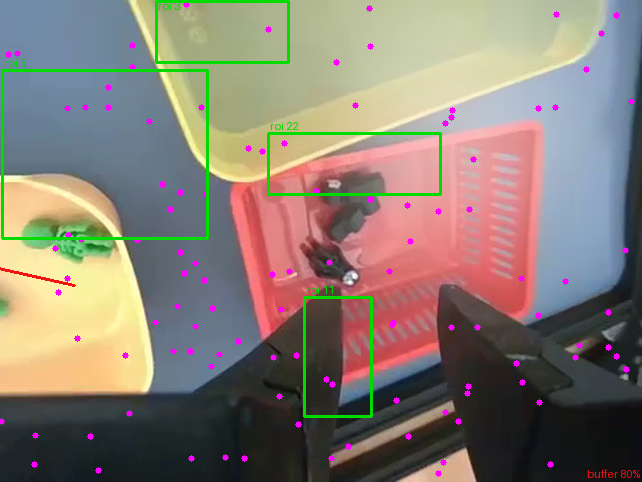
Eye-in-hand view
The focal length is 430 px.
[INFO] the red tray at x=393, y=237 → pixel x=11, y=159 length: 0.192 m.
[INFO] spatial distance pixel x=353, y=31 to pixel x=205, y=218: 0.120 m.
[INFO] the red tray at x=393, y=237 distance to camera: 0.264 m.
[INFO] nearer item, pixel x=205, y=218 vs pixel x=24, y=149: Pixel x=24, y=149.
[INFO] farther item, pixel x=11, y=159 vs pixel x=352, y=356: Pixel x=352, y=356.
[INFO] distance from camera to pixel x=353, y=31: 0.216 m.
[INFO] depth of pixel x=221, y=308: 0.244 m.
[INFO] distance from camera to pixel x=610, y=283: 0.344 m.
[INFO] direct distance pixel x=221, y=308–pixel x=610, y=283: 0.311 m.
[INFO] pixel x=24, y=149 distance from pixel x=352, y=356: 0.177 m.
